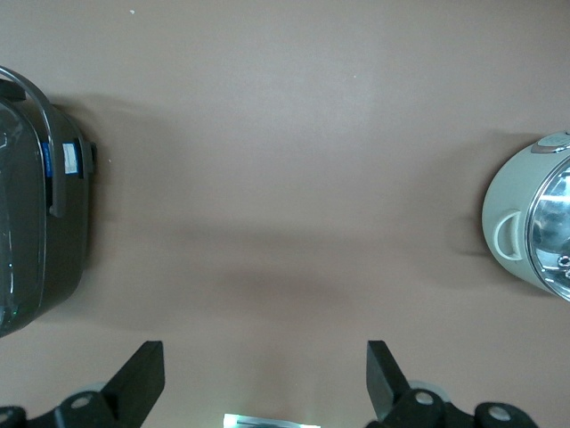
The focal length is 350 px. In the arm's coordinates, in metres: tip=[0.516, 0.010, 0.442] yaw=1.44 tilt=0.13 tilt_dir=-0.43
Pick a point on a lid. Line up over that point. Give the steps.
Lid: pixel (22, 200)
Going straight down, the gripper lands at: (291, 198)
Error right in the image ≈ -0.344 m
Error up in the image ≈ 0.031 m
Image right, in the arm's axes = (cos(yaw), sin(yaw)) = (cos(1.44), sin(1.44)) = (0.130, 0.991)
Image up, in the arm's axes = (-sin(yaw), cos(yaw)) = (-0.991, 0.130)
Move = error right × image right + error up × image up = -0.344 × (0.130, 0.991) + 0.031 × (-0.991, 0.130) = (-0.075, -0.337) m
New position = tip + move = (0.516, 0.010) + (-0.075, -0.337) = (0.441, -0.327) m
Length of the move = √((-0.075)² + (-0.337)²) = 0.345 m
Lined up before the move (within 0.02 m)? 0.345 ≥ 0.02, so no
